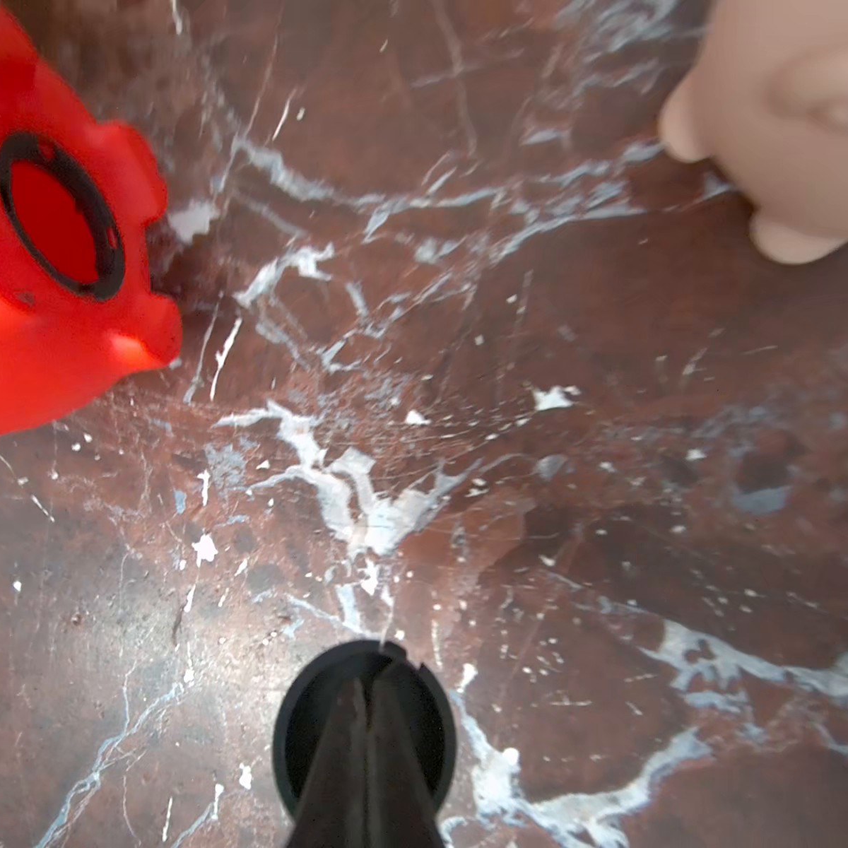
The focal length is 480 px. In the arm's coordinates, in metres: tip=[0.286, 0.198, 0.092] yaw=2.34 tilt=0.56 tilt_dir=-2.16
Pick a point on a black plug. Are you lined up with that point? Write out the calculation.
Black plug: at (299, 726)
Going straight down, the gripper lands at: (392, 592)
Offset right in the image ≈ -0.013 m
Offset up in the image ≈ -0.004 m
Image right, in the arm's axes = (cos(yaw), sin(yaw)) = (cos(2.34), sin(2.34)) = (-0.696, 0.718)
Image up, in the arm's axes = (-sin(yaw), cos(yaw)) = (-0.718, -0.696)
Move = offset right × image right + offset up × image up = -0.013 × (-0.696, 0.718) + (-0.004) × (-0.718, -0.696) = (0.012, -0.007) m
Goal = tip + move = (0.286, 0.198) + (0.012, -0.007) = (0.298, 0.191) m
Distance to move = √(0.012² + (-0.007)²) = 0.014 m
Lined up (within 0.02 m)? 0.014 < 0.02, so yes
